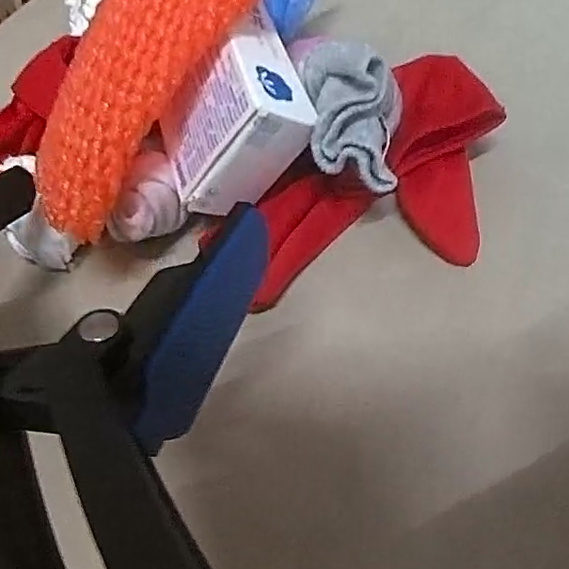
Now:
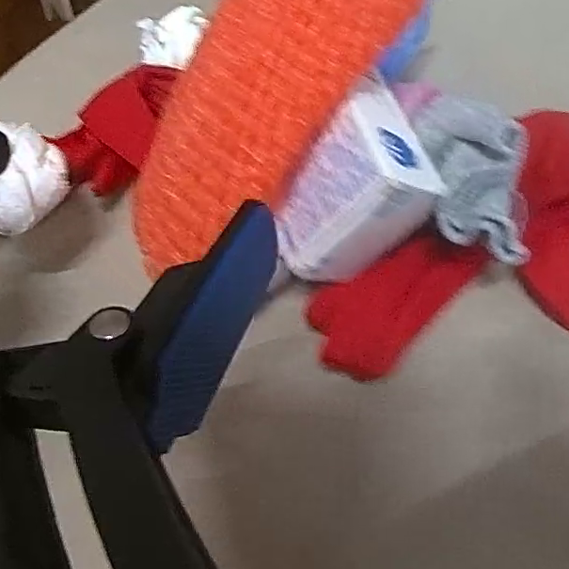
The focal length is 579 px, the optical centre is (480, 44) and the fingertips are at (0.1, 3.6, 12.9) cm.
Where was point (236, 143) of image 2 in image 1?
[123, 76]
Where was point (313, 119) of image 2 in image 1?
[192, 54]
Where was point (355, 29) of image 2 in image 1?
out of view
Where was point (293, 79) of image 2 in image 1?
[177, 20]
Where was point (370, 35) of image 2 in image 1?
out of view
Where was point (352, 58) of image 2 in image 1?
[230, 1]
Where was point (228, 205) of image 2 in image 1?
[110, 132]
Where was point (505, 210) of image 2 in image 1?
[374, 139]
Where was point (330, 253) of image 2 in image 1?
[214, 184]
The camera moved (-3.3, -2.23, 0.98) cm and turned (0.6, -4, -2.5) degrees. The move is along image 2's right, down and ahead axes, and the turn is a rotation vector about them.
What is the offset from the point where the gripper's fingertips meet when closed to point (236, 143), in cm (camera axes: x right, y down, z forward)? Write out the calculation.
Match in image 1: (123, 76)
Lens distortion: large, but it has little effect on this depth
With the camera's turn undone = (123, 76) rotated by (-0.6, 4, 2.5) degrees = (175, 67)
Parallax in y = 67 - 143 = -76 px
Pixels from centre = 67 - 44 = 23 px
Depth = (focal length * move down - pixels from centre * move ahead) / parallax = (579 * (-2.23) - 23 * 0.98) / (-76) = (-1291.17 - 22.54) / (-76) = -1313.71 / (-76) = 17.3 cm
Right of the camera ~ -7.8 cm
Down from the camera ~ 3.2 cm
Offset = (right, down, depth) - fingertips = (-7.8, 3.2, 17.3) - (0.1, 3.6, 12.9) = (-7.9, -0.4, 4.4) cm
Would the fingertips close on that exact spot? no
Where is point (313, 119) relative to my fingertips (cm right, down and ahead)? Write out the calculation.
Match in image 1: (192, 54)
Lens distortion: too large to triangulate
Estimated depth ~ 18.0 cm
Right of the camera ~ -5.4 cm
Down from the camera ~ 2.4 cm
Offset = (right, down, depth) - fingertips = (-5.4, 2.4, 18.0) - (0.1, 3.6, 12.9) = (-5.5, -1.2, 5.1) cm
Would the fingertips close on that exact spot? no
